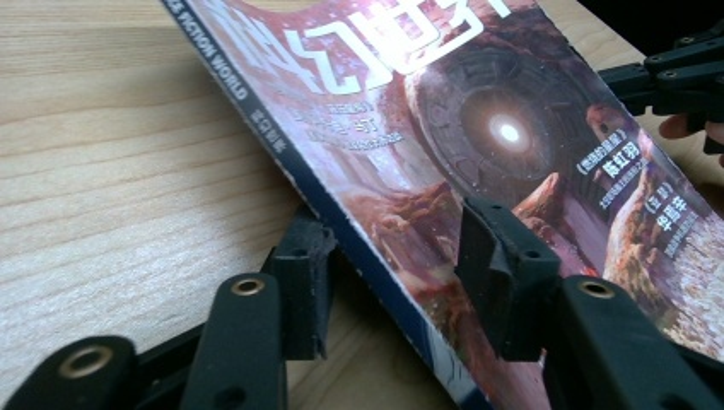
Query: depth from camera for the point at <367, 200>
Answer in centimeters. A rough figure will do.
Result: 10 centimeters
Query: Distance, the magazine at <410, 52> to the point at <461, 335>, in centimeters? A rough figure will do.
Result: 13 centimeters
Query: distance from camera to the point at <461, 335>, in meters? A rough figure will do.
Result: 0.09 meters
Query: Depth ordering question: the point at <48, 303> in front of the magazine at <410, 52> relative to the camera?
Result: yes
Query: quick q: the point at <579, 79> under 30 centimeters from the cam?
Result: yes
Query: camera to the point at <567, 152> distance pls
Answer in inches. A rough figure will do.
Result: 7 inches
